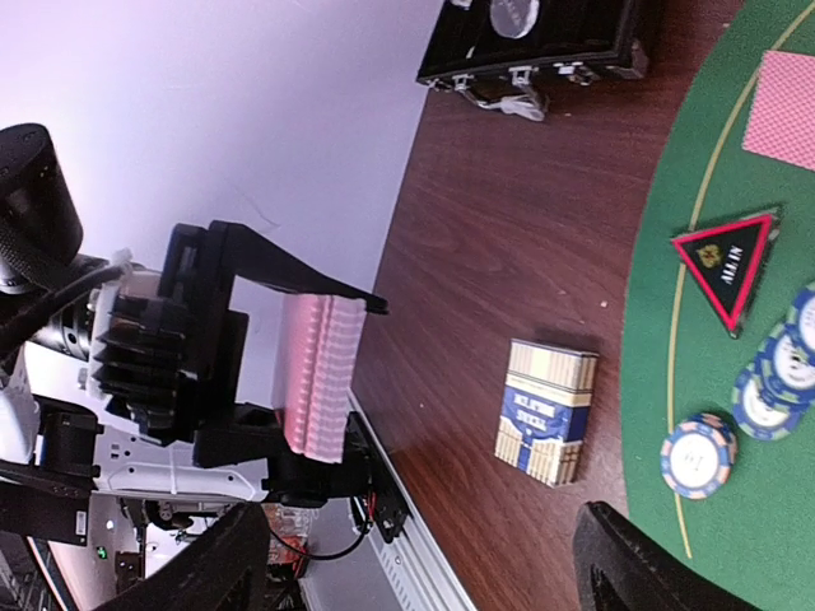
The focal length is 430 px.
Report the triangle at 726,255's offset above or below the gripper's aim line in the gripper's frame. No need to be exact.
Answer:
Up: 4cm
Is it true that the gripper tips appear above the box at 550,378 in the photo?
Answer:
No
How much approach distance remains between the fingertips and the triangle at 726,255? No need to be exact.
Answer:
11cm
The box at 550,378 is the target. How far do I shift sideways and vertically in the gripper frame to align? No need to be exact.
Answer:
Right: 9cm and down: 7cm
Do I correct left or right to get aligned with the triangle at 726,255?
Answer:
Right
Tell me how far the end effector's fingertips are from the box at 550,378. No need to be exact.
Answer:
20cm
